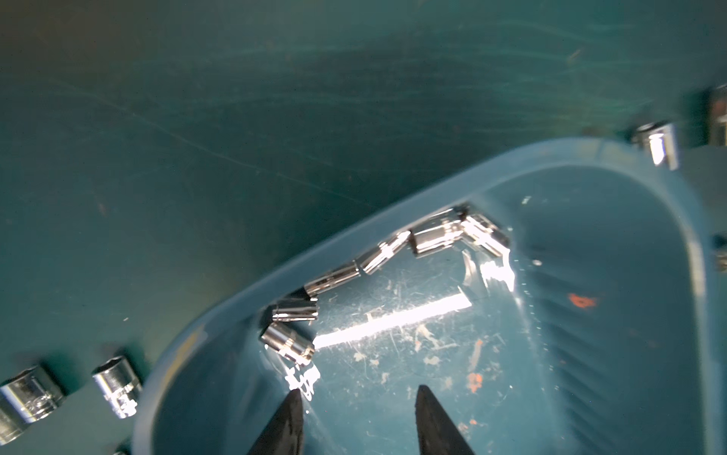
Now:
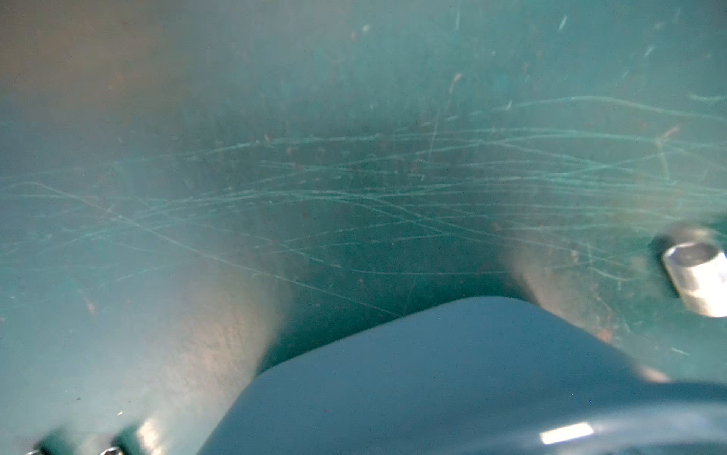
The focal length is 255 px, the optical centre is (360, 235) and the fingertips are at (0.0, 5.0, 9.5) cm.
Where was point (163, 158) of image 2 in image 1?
[178, 61]
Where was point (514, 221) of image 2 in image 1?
[470, 124]
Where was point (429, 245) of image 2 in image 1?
[404, 144]
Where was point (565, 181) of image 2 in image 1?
[505, 90]
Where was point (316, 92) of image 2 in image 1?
[309, 10]
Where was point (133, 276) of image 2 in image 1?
[145, 175]
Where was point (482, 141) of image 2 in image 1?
[442, 55]
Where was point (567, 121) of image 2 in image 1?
[503, 41]
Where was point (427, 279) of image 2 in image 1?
[404, 175]
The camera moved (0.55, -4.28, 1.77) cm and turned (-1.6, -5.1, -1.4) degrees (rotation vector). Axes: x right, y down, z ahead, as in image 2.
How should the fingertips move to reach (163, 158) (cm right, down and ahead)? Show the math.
In image 1: (178, 61)
Lens distortion: small
Corrected for the turn = (178, 61) rotated by (1.6, 5.1, 1.4) degrees = (211, 57)
Parallax in y = 57 − 158 = -101 px
Pixels from centre = 57 − 235 = -178 px
Depth = (focal length × move down − pixels from centre × move ahead) / parallax = (255 × (-4.28) − (-178) × 1.77) / (-101) = (-1091.4 − (-315.06)) / (-101) = -776.34 / (-101) = 7.7 cm
Right of the camera = (x − centre x) × depth / focal length = (163 − 360) × 7.7 / 255 = -5.9 cm
Down from the camera = (y − centre y) × depth / focal length = (158 − 235) × 7.7 / 255 = -2.3 cm
From the fingertips = (right, down, depth) − fingertips = (-5.9, -2.3, 7.7) − (0.0, 5.0, 9.5) = (-5.9, -7.3, -1.8) cm
If I closed now, would that point be between the fingertips? no
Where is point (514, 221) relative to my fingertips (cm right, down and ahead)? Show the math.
In image 1: (470, 124)
Lens distortion: small
Corrected for the turn = (470, 124) rotated by (1.6, 5.1, 1.4) degrees = (503, 113)
Parallax in y = 113 − 221 = -108 px
Pixels from centre = 113 − 235 = -122 px
Depth = (focal length × move down − pixels from centre × move ahead) / parallax = (255 × (-4.28) − (-122) × 1.77) / (-108) = (-1091.4 − (-215.94)) / (-108) = -875.46 / (-108) = 8.1 cm
Right of the camera = (x − centre x) × depth / focal length = (514 − 360) × 8.1 / 255 = 4.9 cm
Down from the camera = (y − centre y) × depth / focal length = (221 − 235) × 8.1 / 255 = -0.4 cm
From the fingertips = (right, down, depth) − fingertips = (4.9, -0.4, 8.1) − (0.0, 5.0, 9.5) = (4.9, -5.4, -1.4) cm
If I closed now, would that point be between the fingertips? no
